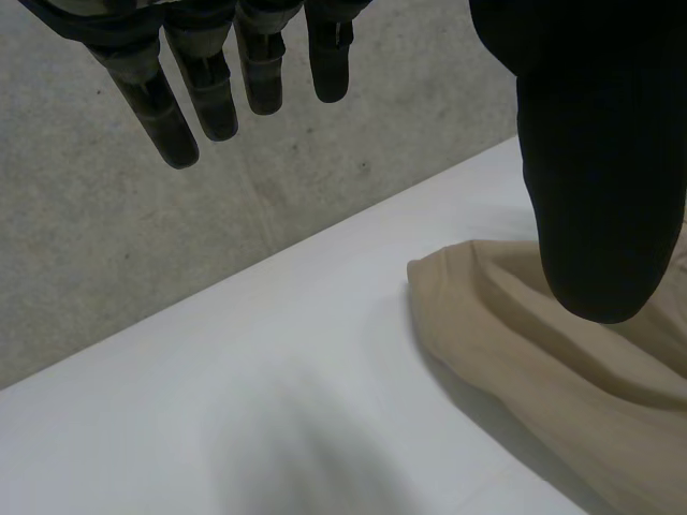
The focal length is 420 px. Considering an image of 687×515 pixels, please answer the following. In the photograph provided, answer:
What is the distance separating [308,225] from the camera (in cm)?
74.7

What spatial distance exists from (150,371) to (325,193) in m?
0.403

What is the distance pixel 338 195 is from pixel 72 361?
48.9 cm

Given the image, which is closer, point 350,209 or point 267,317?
point 267,317

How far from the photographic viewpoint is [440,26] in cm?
77.6

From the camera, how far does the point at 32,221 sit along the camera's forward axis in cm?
56.2

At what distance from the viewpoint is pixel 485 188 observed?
0.734 metres

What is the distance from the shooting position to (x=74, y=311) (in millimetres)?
609

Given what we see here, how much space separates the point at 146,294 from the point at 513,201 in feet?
1.956

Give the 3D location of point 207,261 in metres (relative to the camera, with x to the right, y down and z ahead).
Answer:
(-0.221, 0.000, 0.680)

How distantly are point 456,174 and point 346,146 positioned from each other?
231mm

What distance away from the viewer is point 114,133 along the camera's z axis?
22.87 inches

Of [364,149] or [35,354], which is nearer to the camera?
[35,354]

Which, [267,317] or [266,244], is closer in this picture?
[267,317]

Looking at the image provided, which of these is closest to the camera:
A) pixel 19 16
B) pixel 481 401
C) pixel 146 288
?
pixel 481 401

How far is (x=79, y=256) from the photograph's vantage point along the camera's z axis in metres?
0.596

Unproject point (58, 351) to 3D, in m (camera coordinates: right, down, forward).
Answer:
(-0.418, 0.132, 0.610)

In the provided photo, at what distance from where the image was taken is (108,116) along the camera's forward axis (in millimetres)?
574

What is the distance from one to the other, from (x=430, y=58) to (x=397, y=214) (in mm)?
312

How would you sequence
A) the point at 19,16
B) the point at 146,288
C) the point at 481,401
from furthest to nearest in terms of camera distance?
1. the point at 146,288
2. the point at 19,16
3. the point at 481,401

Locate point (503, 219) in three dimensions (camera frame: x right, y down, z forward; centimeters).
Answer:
(23.9, -6.2, 62.9)

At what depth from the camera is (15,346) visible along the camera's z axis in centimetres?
58.5

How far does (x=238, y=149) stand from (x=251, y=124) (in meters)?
0.044
